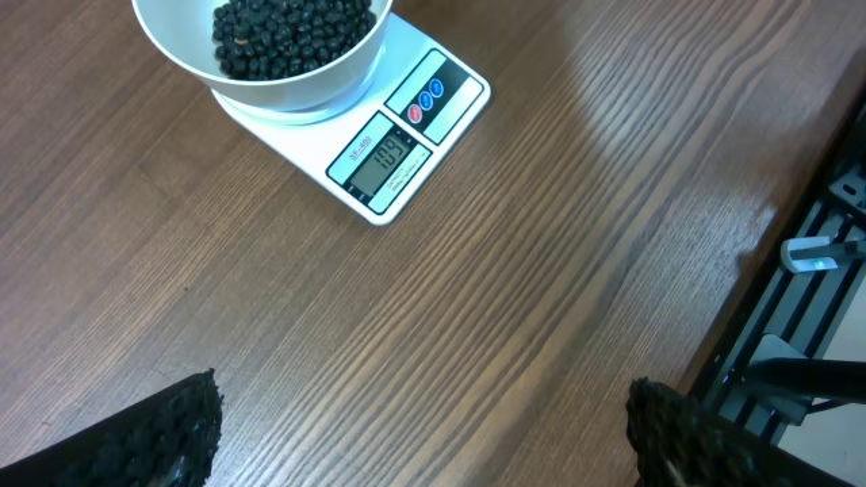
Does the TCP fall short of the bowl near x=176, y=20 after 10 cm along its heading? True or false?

True.

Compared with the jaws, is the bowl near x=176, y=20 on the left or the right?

left

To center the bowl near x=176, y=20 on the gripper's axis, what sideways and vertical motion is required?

Left: 17.7 cm, up: 7.9 cm.

